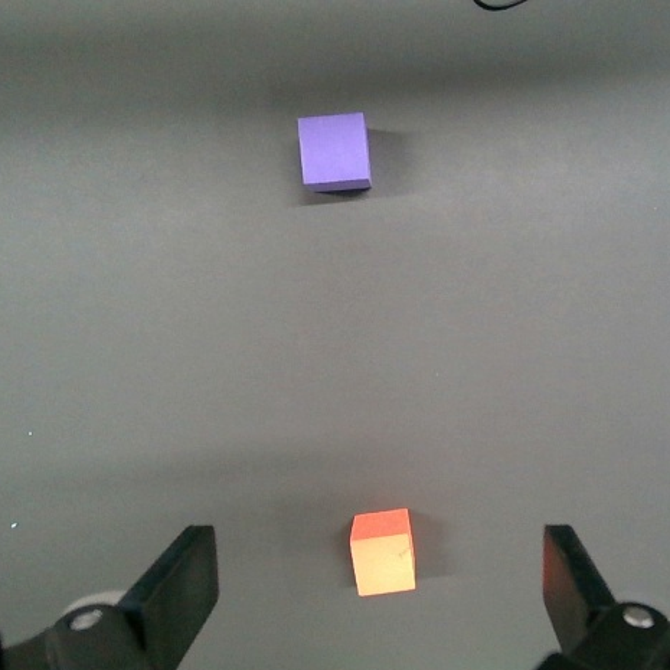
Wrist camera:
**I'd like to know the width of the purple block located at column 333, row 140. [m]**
0.062 m wide.

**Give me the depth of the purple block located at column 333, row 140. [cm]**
Somewhere near 52.0 cm.

